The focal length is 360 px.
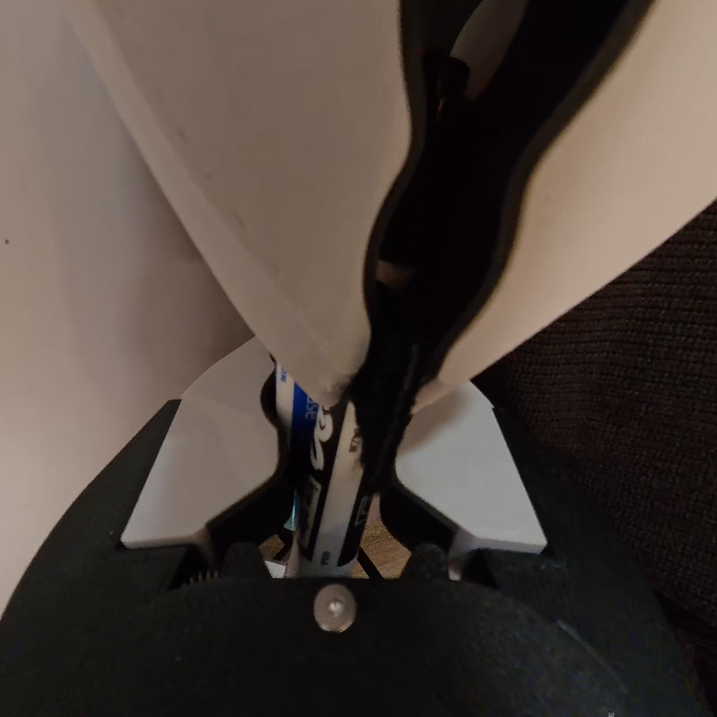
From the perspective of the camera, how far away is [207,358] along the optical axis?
0.14 metres

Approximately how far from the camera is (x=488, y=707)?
4.2 centimetres

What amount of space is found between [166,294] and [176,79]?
0.11 m

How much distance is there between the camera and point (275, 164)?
0.098 feet

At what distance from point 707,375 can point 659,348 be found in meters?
0.02

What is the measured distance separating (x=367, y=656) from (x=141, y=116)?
6.2 cm

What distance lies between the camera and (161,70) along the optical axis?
0.03 meters

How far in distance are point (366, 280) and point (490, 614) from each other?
48mm

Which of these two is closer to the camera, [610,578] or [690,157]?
[690,157]

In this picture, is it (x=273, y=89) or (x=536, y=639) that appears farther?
(x=536, y=639)

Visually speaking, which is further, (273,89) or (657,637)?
(657,637)

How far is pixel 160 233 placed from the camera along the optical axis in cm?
11.6

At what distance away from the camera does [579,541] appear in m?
0.06

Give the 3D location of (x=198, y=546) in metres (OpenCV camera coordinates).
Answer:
(-0.028, 0.033, 0.060)

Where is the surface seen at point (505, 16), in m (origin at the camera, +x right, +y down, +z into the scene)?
(0.022, -0.051, 0.056)

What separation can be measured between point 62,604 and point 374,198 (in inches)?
2.80

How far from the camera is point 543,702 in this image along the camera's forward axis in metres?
0.04

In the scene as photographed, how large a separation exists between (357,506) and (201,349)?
0.292ft

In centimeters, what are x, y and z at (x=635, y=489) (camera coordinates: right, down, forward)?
(14.7, 7.0, 19.9)

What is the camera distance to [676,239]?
16.5cm

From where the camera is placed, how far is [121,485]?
6.8 centimetres
